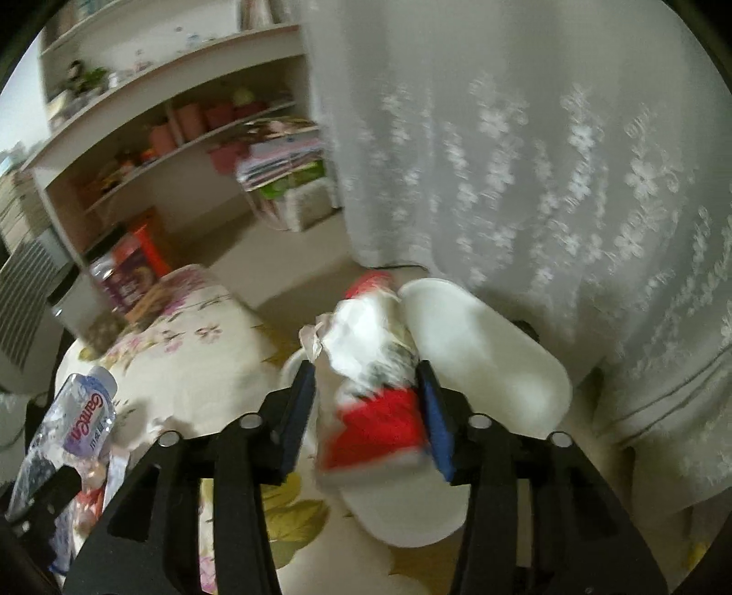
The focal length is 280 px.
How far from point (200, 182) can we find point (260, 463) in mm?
1317

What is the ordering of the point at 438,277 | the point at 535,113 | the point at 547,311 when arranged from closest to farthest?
the point at 535,113 → the point at 547,311 → the point at 438,277

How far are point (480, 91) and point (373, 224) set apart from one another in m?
0.414

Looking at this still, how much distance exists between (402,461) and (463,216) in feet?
1.290

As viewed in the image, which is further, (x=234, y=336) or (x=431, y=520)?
(x=234, y=336)

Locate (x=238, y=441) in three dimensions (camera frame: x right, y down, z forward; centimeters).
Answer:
(-3.5, 3.9, 6.5)

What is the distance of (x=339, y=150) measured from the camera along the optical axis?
1.741 ft

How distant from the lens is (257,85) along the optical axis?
83.7 cm

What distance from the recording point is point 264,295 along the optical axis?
2.576ft

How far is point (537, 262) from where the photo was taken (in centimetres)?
41.8

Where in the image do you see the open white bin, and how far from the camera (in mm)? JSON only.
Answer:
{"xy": [480, 348], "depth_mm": 319}

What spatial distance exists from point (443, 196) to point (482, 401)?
323 millimetres

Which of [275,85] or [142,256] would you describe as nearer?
[142,256]

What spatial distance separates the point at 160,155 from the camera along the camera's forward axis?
0.757 m

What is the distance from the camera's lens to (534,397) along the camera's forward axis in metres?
0.257

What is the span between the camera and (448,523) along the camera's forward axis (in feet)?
0.496

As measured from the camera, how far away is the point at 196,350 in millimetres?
312

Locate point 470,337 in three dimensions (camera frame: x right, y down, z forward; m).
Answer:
(0.127, 0.046, 0.328)
